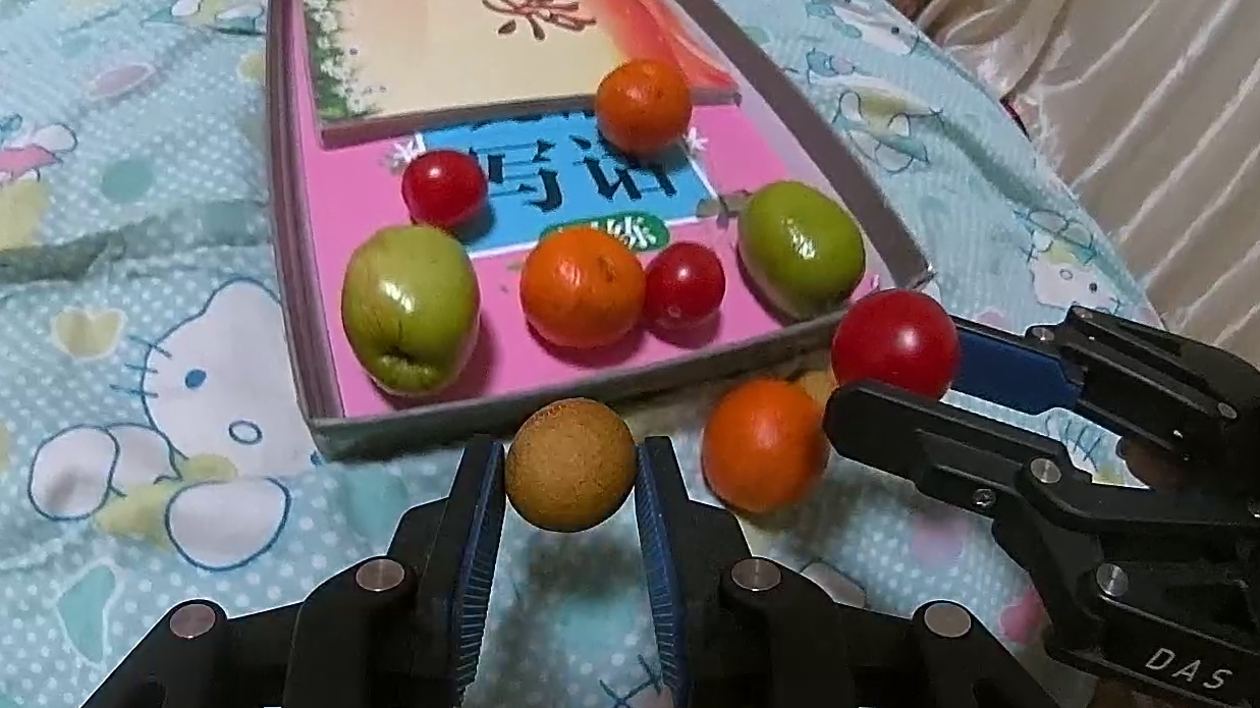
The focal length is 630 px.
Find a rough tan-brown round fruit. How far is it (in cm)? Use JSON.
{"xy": [570, 464], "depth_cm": 11.0}
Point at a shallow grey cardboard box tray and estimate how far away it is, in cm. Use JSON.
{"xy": [811, 127], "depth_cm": 27.0}
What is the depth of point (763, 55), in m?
0.29
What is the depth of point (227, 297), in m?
0.18
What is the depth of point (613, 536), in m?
0.17
